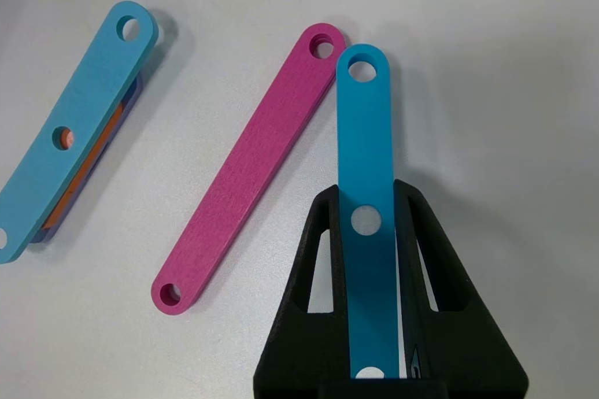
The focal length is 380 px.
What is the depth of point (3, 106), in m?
0.162
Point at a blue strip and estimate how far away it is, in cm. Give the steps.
Position in the image: (363, 144)
Edges: (360, 44), (374, 366)
Span in the image = sqrt((374 - 360)**2 + (366 - 44)**2) = 322 px
Actual span ~ 10.7 cm
Depth = focal length * actual span / span in the image = 380 * 10.7 / 322 = 12.6 cm
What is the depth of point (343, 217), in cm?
12.6
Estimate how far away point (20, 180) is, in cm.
14.8
